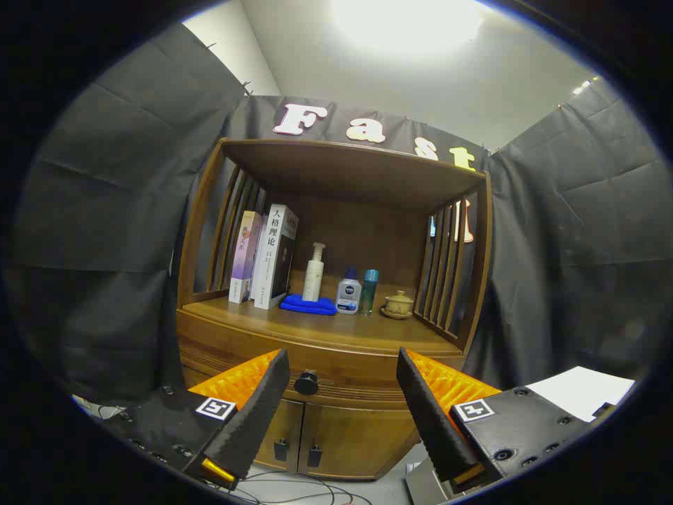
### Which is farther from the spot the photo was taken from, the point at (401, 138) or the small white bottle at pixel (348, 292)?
It's the point at (401, 138).

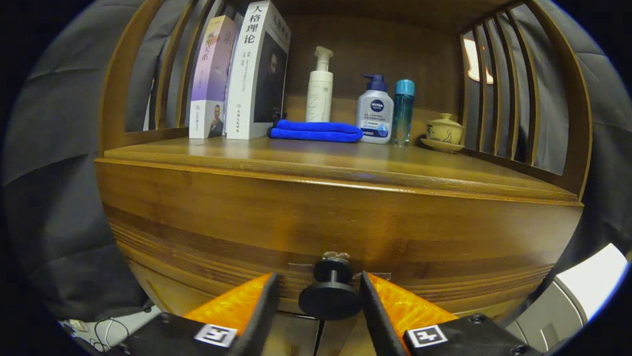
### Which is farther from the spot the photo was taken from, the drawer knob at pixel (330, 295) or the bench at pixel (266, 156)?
It's the bench.

